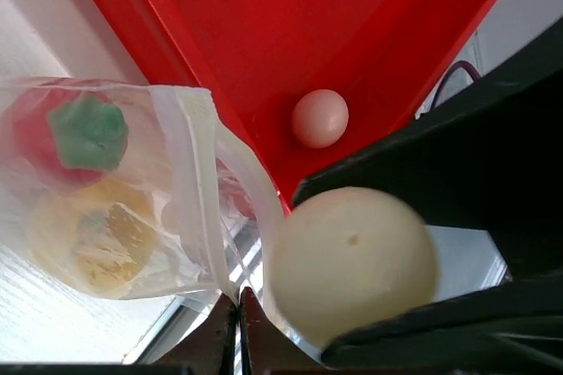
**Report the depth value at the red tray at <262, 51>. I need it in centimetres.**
33.0

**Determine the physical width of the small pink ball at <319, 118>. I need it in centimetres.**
4.6

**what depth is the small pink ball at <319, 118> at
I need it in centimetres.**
33.0

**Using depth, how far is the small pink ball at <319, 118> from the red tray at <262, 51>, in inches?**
2.8

